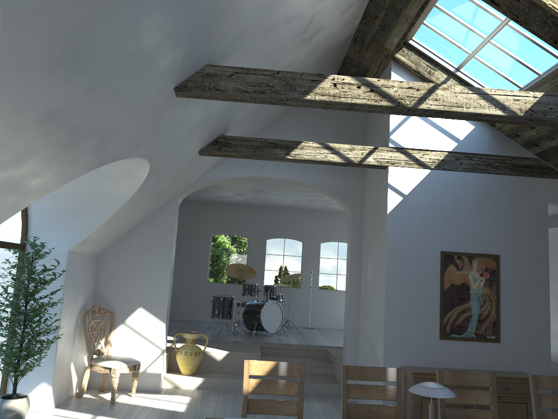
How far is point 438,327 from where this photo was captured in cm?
574

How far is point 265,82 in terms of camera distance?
3.97m

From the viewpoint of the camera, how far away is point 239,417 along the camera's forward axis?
18.6 feet

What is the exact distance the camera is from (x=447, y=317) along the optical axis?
5761 millimetres

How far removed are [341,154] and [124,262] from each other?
3409 millimetres

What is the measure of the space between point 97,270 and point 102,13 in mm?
4917

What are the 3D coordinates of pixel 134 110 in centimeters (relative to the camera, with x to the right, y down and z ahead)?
(-113, -77, 378)

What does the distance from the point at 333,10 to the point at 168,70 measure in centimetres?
216

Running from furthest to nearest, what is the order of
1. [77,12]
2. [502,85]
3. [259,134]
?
[259,134], [502,85], [77,12]

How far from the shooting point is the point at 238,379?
23.0 feet

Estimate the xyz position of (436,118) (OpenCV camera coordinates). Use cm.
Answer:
(199, -115, 611)

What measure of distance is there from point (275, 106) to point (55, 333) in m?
3.91

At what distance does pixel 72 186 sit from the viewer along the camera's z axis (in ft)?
18.0

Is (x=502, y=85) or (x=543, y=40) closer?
(x=543, y=40)

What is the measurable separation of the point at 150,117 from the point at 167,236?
3.14 m

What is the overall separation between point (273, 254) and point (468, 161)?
691 cm

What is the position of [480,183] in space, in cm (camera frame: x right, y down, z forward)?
(252, -33, 603)

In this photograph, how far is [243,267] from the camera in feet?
31.1

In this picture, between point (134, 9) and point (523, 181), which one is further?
point (523, 181)

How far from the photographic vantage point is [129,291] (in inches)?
268

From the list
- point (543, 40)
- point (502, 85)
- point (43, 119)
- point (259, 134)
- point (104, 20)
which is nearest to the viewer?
point (104, 20)

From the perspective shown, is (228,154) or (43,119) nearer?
(43,119)

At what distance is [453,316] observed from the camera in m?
5.77
